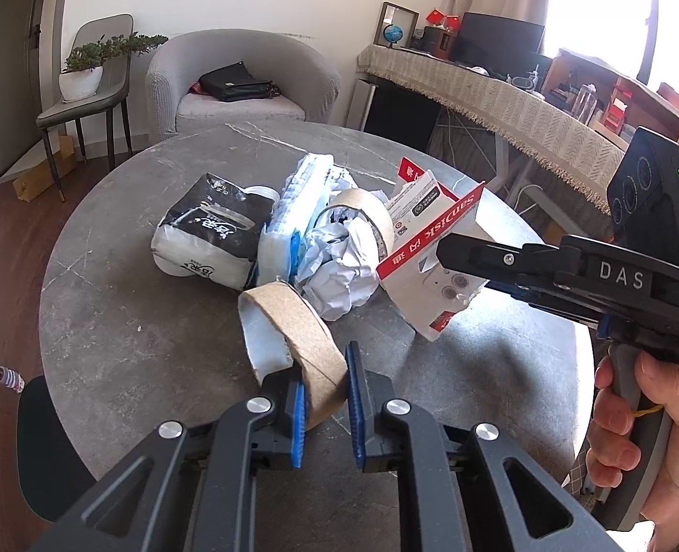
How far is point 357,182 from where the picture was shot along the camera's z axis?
0.277 meters

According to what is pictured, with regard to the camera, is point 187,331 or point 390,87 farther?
point 390,87

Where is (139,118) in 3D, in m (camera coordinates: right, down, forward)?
(-1.056, -0.844, 1.130)

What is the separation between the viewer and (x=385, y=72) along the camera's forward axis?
1.247 m

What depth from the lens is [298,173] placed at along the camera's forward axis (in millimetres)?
149

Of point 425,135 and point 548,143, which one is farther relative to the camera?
point 425,135

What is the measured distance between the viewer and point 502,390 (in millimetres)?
145

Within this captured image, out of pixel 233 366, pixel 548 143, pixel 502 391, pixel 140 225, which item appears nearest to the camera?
pixel 233 366

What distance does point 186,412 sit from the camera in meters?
0.102

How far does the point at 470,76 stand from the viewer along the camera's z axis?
2.627 feet

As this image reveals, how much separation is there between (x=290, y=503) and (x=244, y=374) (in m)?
0.061

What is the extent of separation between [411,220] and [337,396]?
4.15 inches

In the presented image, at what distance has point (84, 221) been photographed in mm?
158

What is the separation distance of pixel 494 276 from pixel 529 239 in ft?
0.757

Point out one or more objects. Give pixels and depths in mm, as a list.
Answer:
- torn cardboard tape core (301, 336): 93 mm
- blue-and-white wet-wipe pack (296, 206): 130 mm
- package (430, 254): 145 mm
- black-and-white tissue pack (210, 235): 126 mm

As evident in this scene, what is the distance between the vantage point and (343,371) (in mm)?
98

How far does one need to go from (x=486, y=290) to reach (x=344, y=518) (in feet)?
0.597

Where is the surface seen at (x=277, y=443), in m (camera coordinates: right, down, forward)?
(-0.015, 0.042, 0.064)
